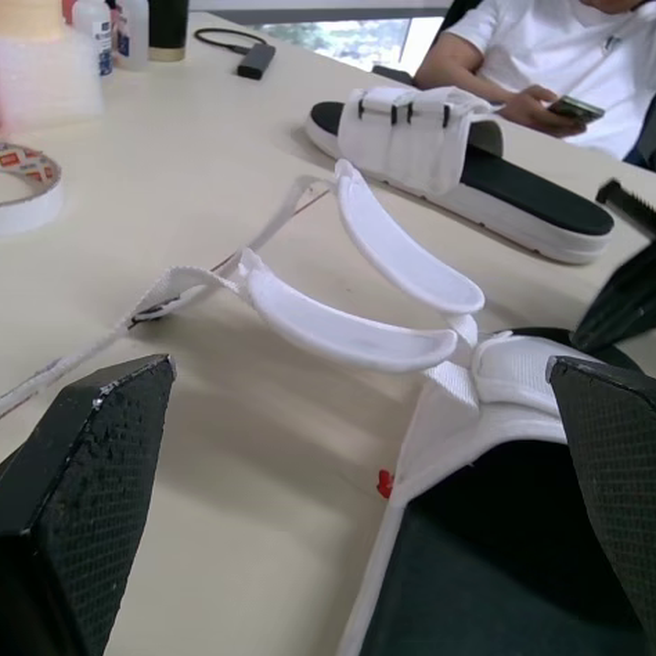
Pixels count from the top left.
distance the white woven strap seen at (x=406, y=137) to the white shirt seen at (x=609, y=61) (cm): 90.7
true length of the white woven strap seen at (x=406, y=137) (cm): 13.1
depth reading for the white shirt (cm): 105.1
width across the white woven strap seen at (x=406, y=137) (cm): 7.3
